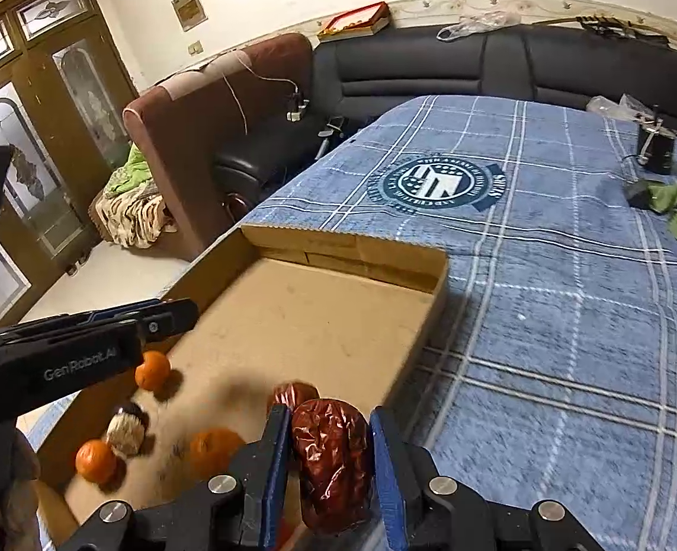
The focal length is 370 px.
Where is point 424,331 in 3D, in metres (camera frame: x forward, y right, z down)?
(0.206, 0.050, 0.032)

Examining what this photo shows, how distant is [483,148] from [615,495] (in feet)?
1.34

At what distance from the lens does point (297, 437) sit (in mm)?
102

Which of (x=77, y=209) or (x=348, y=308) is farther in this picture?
(x=77, y=209)

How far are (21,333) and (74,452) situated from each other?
0.14 metres

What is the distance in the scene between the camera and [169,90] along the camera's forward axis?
1184 mm

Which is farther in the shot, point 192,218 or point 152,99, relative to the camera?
point 192,218

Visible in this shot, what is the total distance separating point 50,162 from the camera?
221.5cm

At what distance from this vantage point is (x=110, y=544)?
0.05m

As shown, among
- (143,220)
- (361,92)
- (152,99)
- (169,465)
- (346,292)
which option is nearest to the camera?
(169,465)

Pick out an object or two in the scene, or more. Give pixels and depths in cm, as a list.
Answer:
- blue plaid tablecloth [569, 297]: 22.2 cm

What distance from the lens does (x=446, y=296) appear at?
24.9cm

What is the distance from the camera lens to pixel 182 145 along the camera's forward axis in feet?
4.29

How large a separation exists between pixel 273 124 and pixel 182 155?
423 millimetres

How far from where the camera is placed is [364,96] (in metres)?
1.39

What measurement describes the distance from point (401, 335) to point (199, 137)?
4.616 feet

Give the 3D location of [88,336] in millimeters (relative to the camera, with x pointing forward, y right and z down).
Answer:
(102, -86, 18)

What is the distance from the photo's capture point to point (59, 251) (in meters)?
2.44
